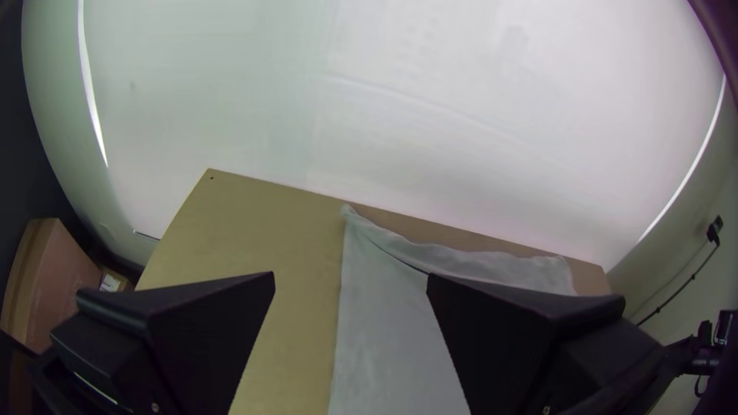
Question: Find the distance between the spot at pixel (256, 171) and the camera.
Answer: 51.1 centimetres.

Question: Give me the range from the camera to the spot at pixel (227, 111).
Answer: 41.8 centimetres.

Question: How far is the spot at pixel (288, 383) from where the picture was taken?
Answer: 27.7 centimetres.

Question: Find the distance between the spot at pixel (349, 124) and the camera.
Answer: 43.0 centimetres.

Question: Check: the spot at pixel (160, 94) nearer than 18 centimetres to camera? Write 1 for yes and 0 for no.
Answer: 0

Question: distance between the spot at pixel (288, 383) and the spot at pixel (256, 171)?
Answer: 39.5 centimetres.

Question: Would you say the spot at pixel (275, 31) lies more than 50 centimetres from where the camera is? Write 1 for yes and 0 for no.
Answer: 0

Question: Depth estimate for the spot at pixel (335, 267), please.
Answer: 41.2 centimetres.

